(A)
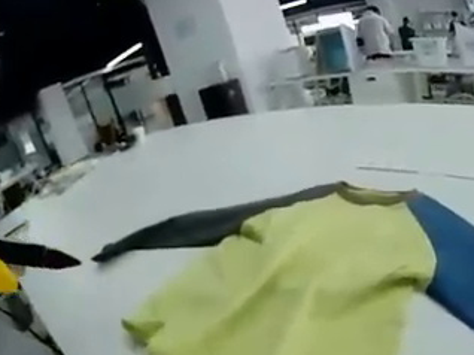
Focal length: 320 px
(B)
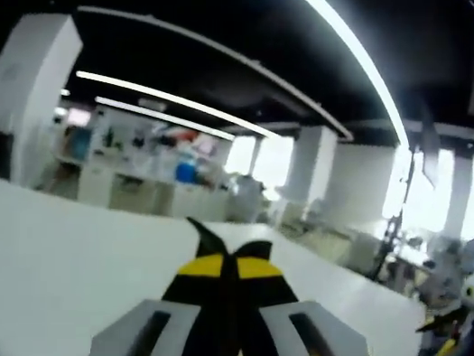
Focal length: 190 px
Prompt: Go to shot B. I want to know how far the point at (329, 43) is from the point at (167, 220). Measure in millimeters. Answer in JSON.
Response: {"estimate_mm": 2666}

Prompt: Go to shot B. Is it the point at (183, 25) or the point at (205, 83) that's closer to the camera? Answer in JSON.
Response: {"estimate": "point at (183, 25)"}

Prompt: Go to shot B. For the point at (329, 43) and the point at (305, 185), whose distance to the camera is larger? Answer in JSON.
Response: {"estimate": "point at (305, 185)"}

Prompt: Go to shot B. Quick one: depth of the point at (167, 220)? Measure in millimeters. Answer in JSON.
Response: {"estimate_mm": 909}

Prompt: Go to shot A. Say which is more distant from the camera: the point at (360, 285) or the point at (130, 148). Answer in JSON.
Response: {"estimate": "point at (130, 148)"}

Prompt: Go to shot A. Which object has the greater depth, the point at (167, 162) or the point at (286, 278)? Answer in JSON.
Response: {"estimate": "point at (167, 162)"}

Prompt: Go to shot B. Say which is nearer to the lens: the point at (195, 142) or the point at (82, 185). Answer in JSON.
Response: {"estimate": "point at (82, 185)"}

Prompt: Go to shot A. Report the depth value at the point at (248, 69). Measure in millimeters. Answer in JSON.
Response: {"estimate_mm": 2995}

